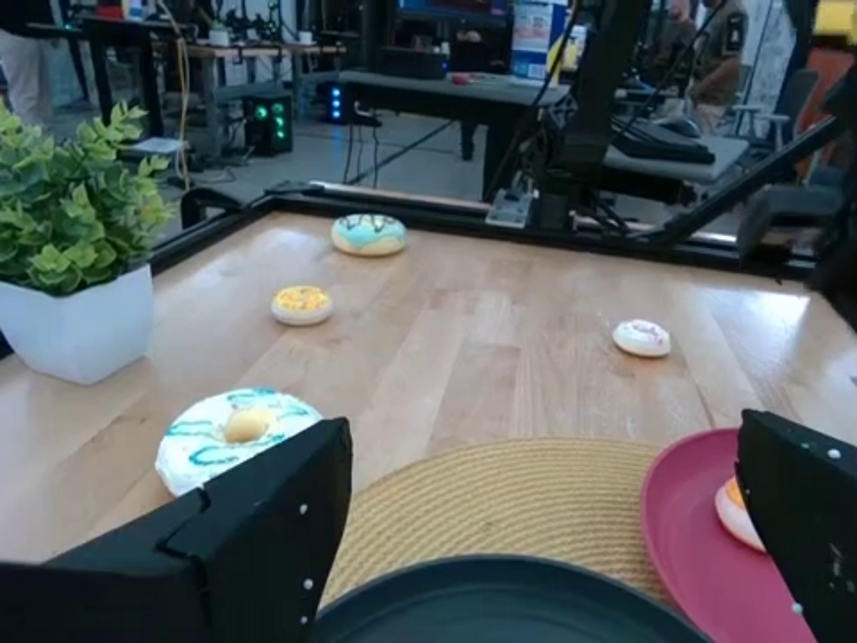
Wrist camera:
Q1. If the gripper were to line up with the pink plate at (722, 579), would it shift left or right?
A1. right

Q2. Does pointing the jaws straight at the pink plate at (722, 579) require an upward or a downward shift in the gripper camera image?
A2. down

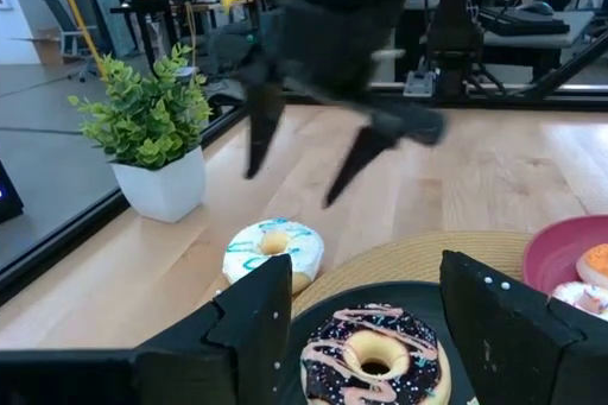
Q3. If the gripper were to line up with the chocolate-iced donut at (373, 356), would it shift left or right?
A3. right

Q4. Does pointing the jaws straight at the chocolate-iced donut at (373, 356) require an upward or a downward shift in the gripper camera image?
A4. down

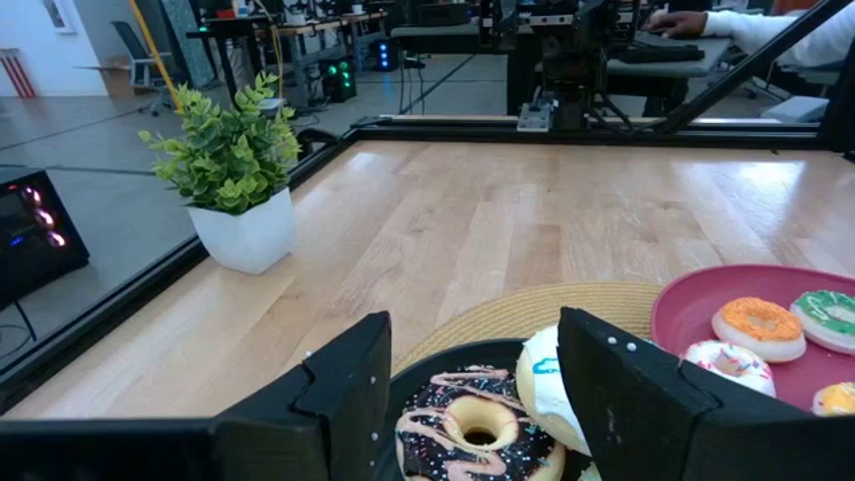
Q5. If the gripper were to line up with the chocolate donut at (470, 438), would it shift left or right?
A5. right

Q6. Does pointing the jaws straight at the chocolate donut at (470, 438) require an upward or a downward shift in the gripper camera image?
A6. down

